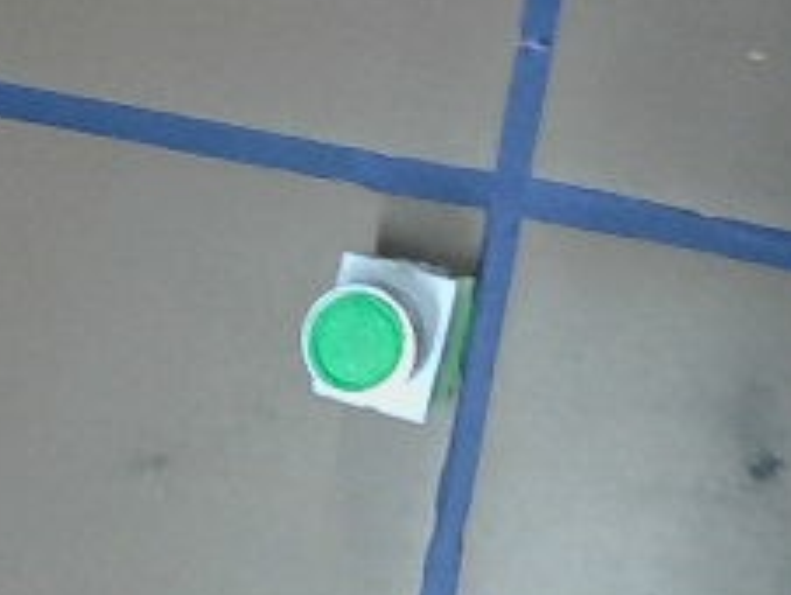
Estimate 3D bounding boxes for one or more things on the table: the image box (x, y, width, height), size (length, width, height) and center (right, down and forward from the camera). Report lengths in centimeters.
- white block with green button: [301, 252, 171, 172]; [3.7, 3.0, 6.2]; [0.0, 1.0, 40.2] cm

